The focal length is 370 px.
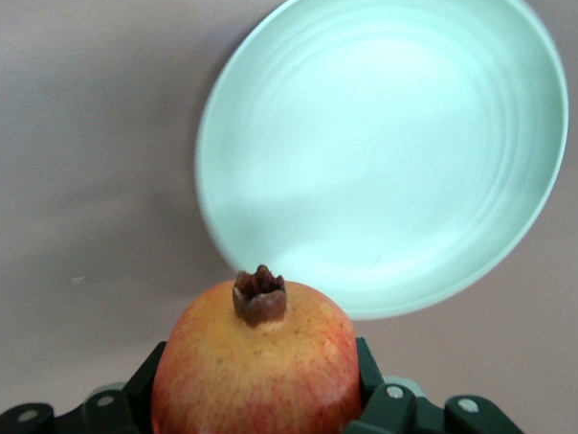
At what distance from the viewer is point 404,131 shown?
9.21 inches

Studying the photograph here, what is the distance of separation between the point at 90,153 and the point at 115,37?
73 mm

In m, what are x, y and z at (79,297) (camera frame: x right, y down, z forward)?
(-0.164, 0.063, 0.286)

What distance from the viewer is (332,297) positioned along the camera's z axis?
287 mm

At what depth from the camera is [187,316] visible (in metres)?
0.136

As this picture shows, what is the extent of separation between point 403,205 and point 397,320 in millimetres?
111

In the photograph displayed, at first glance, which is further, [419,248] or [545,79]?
[419,248]

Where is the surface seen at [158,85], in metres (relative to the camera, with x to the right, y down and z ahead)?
(-0.077, -0.077, 0.217)

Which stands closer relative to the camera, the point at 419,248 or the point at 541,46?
the point at 541,46

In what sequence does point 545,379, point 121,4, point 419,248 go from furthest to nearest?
point 545,379 → point 419,248 → point 121,4

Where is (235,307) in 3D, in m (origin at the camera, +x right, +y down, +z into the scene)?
(-0.018, 0.030, 0.125)

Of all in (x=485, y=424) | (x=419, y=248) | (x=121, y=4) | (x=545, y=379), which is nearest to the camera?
(x=485, y=424)

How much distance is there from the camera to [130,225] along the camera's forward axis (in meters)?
0.259

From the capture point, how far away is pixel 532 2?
206 millimetres

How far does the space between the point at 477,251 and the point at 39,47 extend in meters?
0.306

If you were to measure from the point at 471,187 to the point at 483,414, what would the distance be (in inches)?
7.31

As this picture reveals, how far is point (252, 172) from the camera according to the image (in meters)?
0.241

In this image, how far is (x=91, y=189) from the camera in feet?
0.805

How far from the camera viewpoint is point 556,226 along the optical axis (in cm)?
27.7

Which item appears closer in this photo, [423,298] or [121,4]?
[121,4]

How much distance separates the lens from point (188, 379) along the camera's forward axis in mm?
112

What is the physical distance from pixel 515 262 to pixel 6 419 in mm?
319
